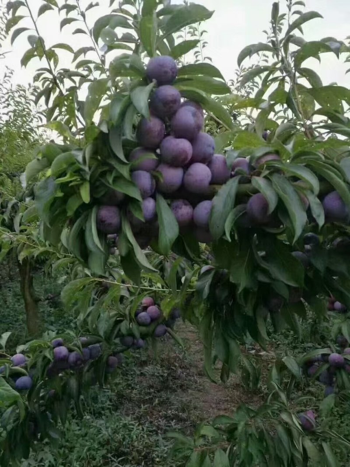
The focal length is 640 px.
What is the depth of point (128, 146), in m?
1.003
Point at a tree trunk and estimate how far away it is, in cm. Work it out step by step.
Position in the image: (29, 297)
Edge pixels: (23, 258), (35, 335)
Apparent size = sqrt((35 - 23)**2 + (335 - 258)**2) = 78 px
Actual size ~ 58.1 cm
Distance = focal length * actual size / apparent size = 640 * 58.1 / 78 = 476.7 cm
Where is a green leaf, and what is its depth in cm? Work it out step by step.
Position in the image: (291, 203)
Edge pixels: (278, 173), (302, 231)
Apparent size = sqrt((302 - 278)**2 + (231 - 173)**2) = 63 px
Actual size ~ 9.0 cm
Distance = focal length * actual size / apparent size = 640 * 9.0 / 63 = 91.4 cm
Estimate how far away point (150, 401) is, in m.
4.065
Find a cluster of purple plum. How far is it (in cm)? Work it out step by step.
Position in the image: (168, 162)
Edge pixels: (148, 244), (175, 61)
Apparent size = sqrt((175 - 148)**2 + (244 - 61)**2) = 185 px
Actual size ~ 28.4 cm
Distance = focal length * actual size / apparent size = 640 * 28.4 / 185 = 98.2 cm
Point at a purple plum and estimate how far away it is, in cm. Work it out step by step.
Position in the image: (165, 102)
Edge pixels: (158, 117), (173, 86)
Apparent size = sqrt((173 - 158)**2 + (117 - 86)**2) = 34 px
Actual size ~ 5.2 cm
Distance = focal length * actual size / apparent size = 640 * 5.2 / 34 = 97.9 cm
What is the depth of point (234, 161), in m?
1.026
